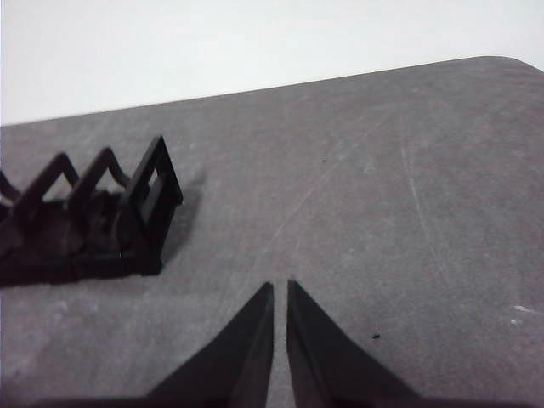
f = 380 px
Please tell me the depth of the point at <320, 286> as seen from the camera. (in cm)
30.0 cm

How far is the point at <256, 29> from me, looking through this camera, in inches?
25.4 in

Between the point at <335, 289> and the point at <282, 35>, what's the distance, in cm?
50.1 cm

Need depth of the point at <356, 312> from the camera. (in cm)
27.7 cm

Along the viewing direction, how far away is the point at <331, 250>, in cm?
33.3 cm

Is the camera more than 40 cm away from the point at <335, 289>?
no

